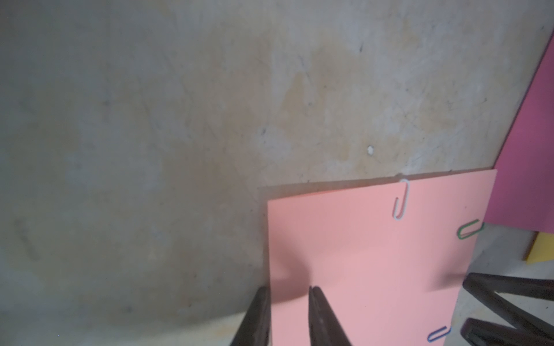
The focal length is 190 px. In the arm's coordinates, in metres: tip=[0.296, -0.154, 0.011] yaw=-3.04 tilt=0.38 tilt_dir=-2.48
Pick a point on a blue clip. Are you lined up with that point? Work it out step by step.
Blue clip: pixel (443, 328)
Spot straight below the gripper: (284, 293)
Error right in the picture: about 0.132 m
Error up in the picture: about -0.071 m
Picture right, in the arm's axes = (cos(yaw), sin(yaw)) = (cos(-3.04), sin(-3.04)) = (-0.995, -0.101)
Picture up, in the arm's axes = (-sin(yaw), cos(yaw)) = (0.101, -0.995)
Move = error right * picture right + error up * picture up = 0.132 * (-0.995, -0.101) + (-0.071) * (0.101, -0.995) = (-0.139, 0.057) m
Target = tip + move = (0.296, -0.154) + (-0.139, 0.057) = (0.157, -0.097) m
Length of the move = sqrt((-0.139)^2 + 0.057^2) = 0.150 m
Lined up (within 0.02 m)? 0.150 >= 0.02, so no
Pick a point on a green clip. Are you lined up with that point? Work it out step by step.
Green clip: pixel (462, 237)
Spot straight below the gripper: (284, 293)
Error right in the picture: about 0.122 m
Error up in the picture: about 0.008 m
Picture right, in the arm's axes = (cos(yaw), sin(yaw)) = (cos(-3.04), sin(-3.04)) = (-0.995, -0.101)
Picture up, in the arm's axes = (-sin(yaw), cos(yaw)) = (0.101, -0.995)
Move = error right * picture right + error up * picture up = 0.122 * (-0.995, -0.101) + 0.008 * (0.101, -0.995) = (-0.121, -0.020) m
Target = tip + move = (0.296, -0.154) + (-0.121, -0.020) = (0.175, -0.174) m
Length of the move = sqrt((-0.121)^2 + (-0.020)^2) = 0.123 m
Lined up (within 0.02 m)? 0.123 >= 0.02, so no
